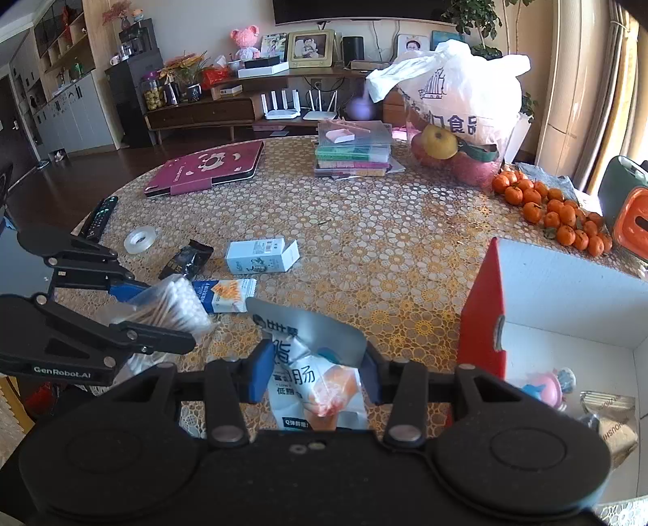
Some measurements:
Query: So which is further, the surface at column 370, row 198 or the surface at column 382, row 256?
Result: the surface at column 370, row 198
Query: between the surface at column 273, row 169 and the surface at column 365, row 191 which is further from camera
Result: the surface at column 273, row 169
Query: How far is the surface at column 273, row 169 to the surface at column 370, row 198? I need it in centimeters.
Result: roughly 21.7 cm
